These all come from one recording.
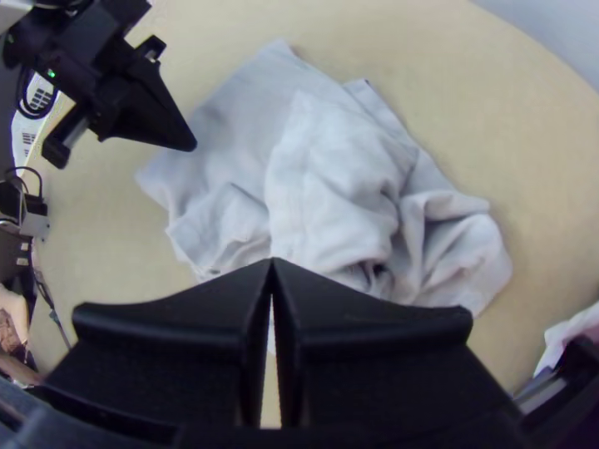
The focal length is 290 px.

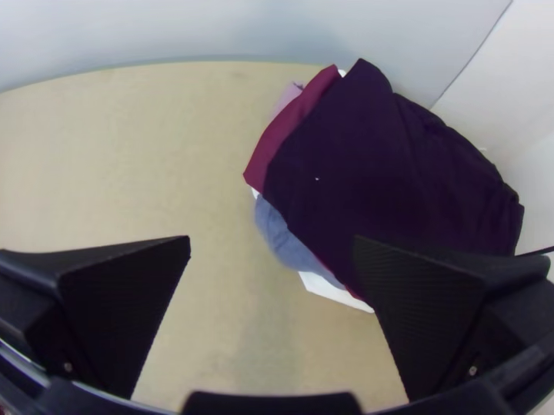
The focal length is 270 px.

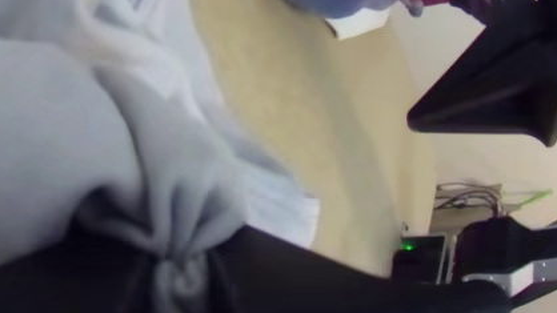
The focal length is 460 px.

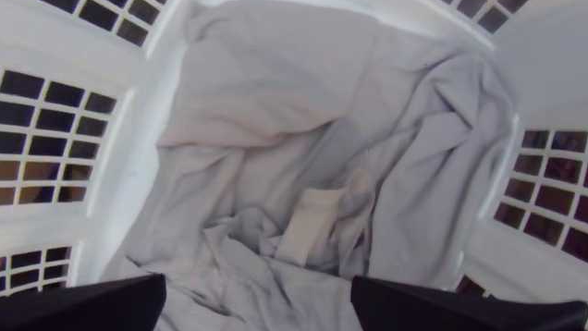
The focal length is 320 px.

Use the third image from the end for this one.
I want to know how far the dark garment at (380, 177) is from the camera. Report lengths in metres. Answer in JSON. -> {"estimate_m": 0.226}
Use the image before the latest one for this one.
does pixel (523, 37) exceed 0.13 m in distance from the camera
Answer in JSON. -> {"estimate": true}
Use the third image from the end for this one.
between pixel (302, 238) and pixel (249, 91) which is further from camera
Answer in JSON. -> {"estimate": "pixel (249, 91)"}
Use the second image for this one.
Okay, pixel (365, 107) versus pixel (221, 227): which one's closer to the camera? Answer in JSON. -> {"estimate": "pixel (365, 107)"}
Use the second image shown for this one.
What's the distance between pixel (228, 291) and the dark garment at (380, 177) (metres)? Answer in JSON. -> {"estimate_m": 0.254}
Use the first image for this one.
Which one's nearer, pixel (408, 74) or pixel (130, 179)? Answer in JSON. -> {"estimate": "pixel (408, 74)"}
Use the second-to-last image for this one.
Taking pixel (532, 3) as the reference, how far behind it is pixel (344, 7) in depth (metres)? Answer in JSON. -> {"estimate_m": 0.135}
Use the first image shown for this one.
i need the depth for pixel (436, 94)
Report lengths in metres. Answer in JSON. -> {"estimate_m": 0.220}
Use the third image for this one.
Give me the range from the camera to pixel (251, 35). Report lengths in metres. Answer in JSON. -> {"estimate_m": 0.285}
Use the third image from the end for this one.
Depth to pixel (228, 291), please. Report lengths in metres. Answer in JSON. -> {"estimate_m": 0.357}
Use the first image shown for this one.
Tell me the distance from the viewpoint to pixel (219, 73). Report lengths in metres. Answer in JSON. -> {"estimate_m": 0.295}
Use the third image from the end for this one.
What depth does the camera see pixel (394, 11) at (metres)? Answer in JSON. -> {"estimate_m": 0.385}
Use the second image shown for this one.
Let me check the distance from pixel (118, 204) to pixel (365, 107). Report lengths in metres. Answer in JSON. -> {"estimate_m": 0.380}
